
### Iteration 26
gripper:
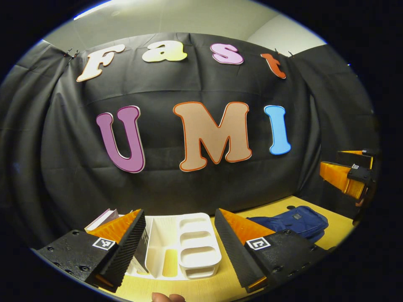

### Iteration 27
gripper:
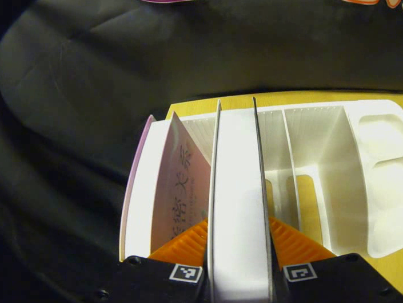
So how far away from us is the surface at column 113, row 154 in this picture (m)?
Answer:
0.508m.
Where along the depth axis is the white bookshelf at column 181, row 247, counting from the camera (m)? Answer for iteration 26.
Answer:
0.249m.
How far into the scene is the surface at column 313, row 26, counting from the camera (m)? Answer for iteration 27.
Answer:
0.205m.
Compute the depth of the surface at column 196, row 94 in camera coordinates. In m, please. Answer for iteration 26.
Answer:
0.543m.
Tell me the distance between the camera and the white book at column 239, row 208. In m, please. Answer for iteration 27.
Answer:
0.114m.
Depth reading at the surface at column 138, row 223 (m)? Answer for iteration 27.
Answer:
0.108m.
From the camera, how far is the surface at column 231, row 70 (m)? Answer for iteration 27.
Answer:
0.342m.
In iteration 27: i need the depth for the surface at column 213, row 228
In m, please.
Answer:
0.109m.
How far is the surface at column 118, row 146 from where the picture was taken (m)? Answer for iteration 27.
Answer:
0.503m.
